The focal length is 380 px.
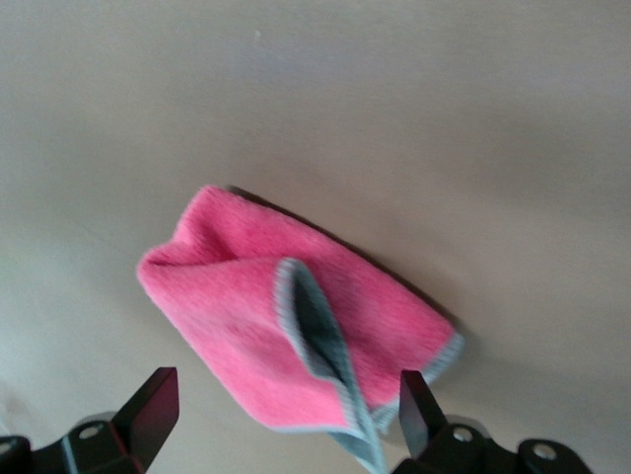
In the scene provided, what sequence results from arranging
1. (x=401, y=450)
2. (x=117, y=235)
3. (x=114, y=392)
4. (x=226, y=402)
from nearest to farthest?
1. (x=401, y=450)
2. (x=117, y=235)
3. (x=226, y=402)
4. (x=114, y=392)

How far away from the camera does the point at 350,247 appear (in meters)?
0.169

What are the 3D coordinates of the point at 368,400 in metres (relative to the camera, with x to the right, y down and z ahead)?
(0.022, 0.072, 0.170)

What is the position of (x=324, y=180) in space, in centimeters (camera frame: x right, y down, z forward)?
(0.3, -2.5, 16.1)

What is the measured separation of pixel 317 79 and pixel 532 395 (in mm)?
154

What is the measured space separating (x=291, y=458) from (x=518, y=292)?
19.9 cm

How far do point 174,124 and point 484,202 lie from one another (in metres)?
0.147

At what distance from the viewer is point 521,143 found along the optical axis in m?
0.122

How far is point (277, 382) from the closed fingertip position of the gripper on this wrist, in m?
0.015

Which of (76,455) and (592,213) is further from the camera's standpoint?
(592,213)

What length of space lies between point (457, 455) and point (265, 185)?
5.05 inches

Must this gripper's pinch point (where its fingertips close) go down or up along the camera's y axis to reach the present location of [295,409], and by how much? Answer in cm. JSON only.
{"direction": "down", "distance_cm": 2.1}

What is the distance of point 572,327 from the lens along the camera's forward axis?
0.451 feet

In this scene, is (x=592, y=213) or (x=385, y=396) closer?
(x=592, y=213)

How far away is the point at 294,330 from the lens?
13.4 centimetres

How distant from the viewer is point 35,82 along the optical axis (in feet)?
0.730

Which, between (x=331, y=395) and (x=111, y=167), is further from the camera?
(x=111, y=167)

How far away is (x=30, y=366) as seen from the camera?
439 millimetres

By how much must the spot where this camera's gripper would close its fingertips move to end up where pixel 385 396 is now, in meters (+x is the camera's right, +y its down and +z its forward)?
(0.041, 0.010, 0.005)

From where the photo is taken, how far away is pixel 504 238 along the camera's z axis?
0.448 ft

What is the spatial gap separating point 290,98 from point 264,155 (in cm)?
2.9

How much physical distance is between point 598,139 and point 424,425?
0.100 metres

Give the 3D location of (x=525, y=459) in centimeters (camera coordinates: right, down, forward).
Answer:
(5.1, 5.4, 9.3)

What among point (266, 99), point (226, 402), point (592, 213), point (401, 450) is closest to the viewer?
point (592, 213)

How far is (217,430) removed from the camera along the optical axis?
0.959 feet

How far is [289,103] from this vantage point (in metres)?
0.154

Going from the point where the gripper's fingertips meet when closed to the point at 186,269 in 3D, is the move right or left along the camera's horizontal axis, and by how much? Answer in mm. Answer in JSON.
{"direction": "left", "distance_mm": 43}
